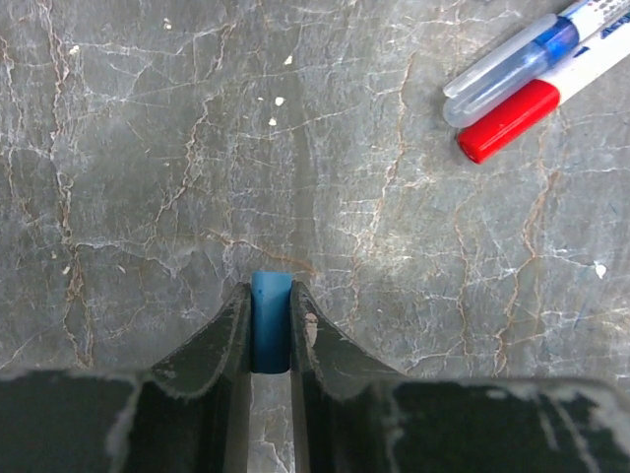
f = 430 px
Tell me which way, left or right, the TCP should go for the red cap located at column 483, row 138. right
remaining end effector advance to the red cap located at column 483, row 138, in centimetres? 3.1 centimetres
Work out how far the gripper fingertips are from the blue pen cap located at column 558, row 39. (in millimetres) 120 millimetres
